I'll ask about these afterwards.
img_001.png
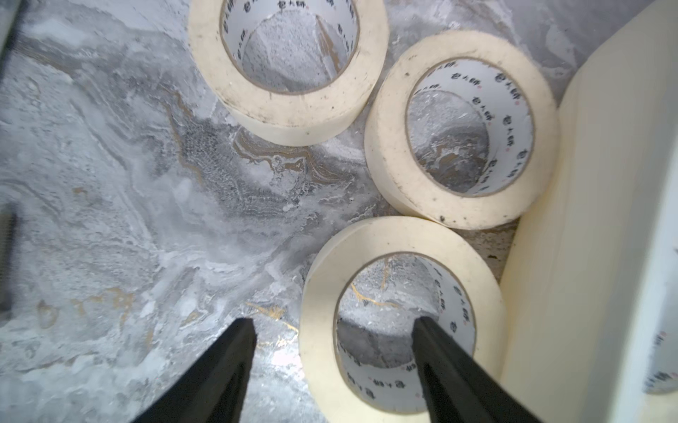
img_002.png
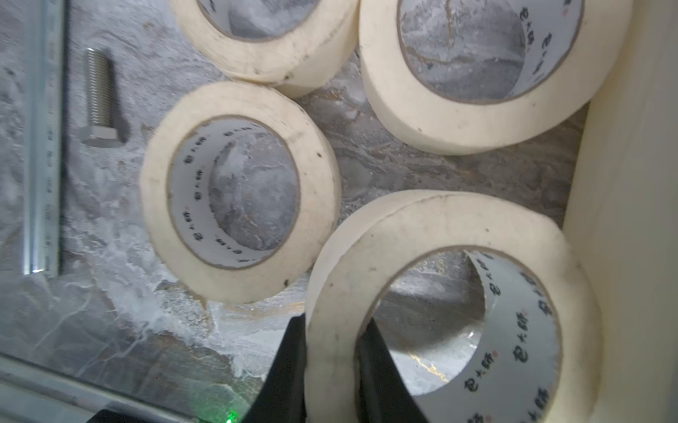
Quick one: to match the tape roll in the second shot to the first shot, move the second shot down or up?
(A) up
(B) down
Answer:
A
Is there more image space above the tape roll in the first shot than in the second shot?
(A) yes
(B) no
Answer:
B
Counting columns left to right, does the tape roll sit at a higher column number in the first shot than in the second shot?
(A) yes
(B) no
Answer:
A
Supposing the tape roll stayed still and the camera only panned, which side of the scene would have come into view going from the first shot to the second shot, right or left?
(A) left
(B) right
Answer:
B
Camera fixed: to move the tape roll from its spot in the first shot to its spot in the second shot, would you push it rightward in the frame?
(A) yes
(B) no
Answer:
B
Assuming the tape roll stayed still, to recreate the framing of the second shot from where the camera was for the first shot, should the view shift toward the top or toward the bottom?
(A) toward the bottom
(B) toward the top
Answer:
B
